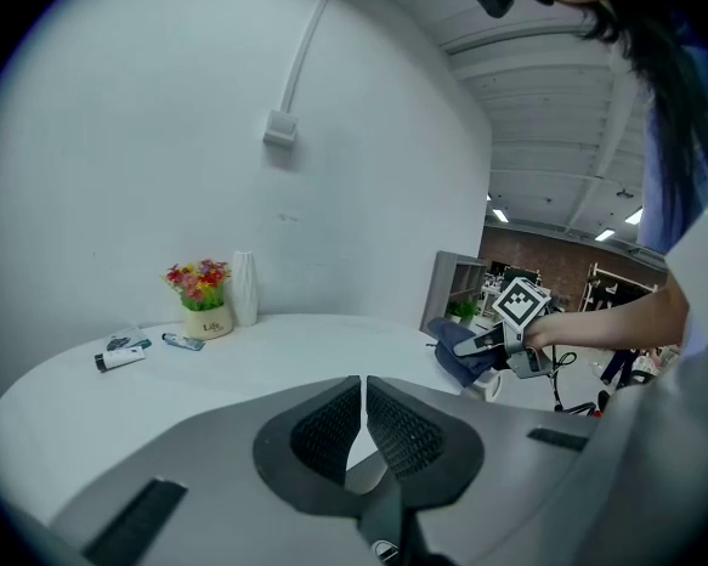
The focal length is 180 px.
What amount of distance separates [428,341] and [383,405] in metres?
0.51

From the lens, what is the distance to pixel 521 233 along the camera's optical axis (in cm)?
382.3

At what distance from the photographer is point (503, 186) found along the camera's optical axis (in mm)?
2709

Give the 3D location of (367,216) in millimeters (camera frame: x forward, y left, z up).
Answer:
(731, -54, 274)

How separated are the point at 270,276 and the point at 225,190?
290 millimetres

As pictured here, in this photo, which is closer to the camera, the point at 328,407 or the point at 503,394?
the point at 328,407

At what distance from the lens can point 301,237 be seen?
1.957 ft

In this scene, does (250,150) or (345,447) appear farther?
(250,150)

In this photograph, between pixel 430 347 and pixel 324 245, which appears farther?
pixel 324 245

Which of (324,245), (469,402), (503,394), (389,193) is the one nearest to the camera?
(469,402)

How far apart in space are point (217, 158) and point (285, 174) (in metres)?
0.20

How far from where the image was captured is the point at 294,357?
0.40 meters

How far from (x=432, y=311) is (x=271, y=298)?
3.329ft

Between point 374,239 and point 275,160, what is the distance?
19.29 inches

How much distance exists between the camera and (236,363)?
0.34 meters

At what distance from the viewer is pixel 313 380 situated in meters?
0.34

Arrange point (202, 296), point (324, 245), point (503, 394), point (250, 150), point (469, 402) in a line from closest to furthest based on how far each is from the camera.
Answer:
point (469, 402) → point (202, 296) → point (250, 150) → point (324, 245) → point (503, 394)

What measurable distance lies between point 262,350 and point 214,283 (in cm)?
19.7

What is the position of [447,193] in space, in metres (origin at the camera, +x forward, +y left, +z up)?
(1.051, -0.607, 0.589)

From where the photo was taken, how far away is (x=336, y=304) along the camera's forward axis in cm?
75.9

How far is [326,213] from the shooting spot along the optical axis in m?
0.62

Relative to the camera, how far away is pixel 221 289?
1.363 feet

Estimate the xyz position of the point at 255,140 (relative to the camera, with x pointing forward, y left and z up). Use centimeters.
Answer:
(42.1, 28.8, 41.3)
